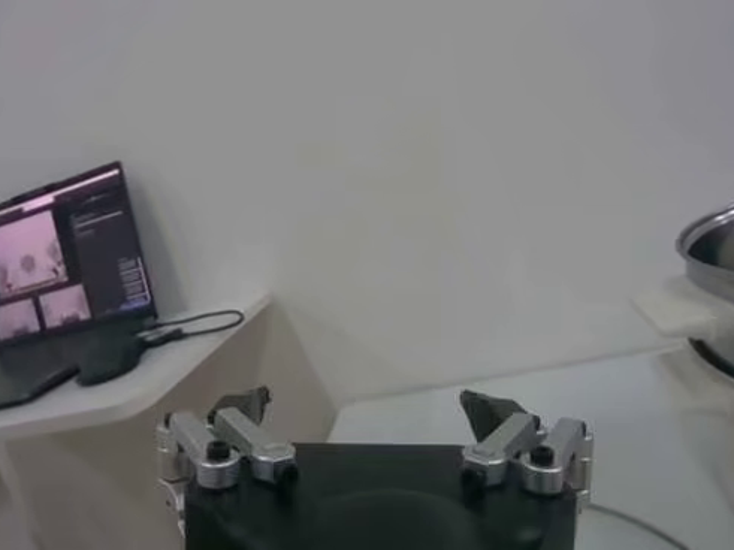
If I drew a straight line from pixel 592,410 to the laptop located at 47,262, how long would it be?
My estimate is 83.5cm.

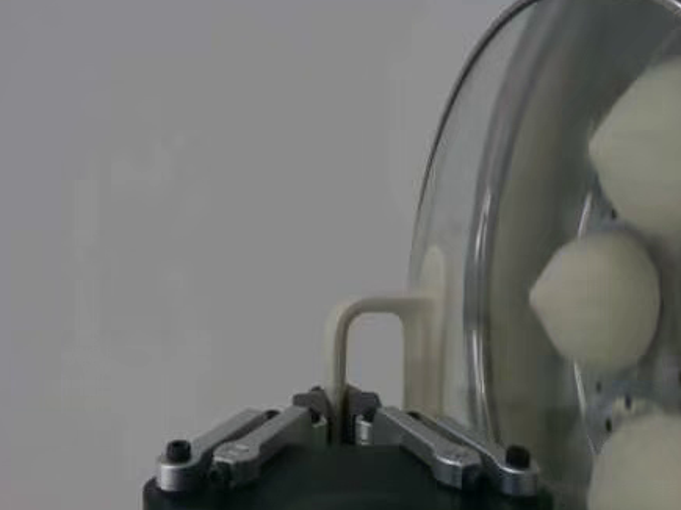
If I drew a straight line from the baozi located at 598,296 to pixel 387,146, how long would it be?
My estimate is 31.6cm.

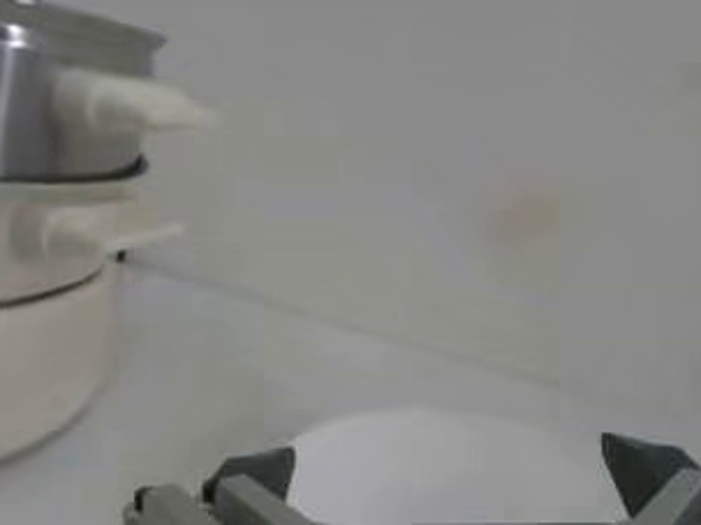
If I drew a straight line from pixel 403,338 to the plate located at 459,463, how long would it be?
My estimate is 25.1cm.

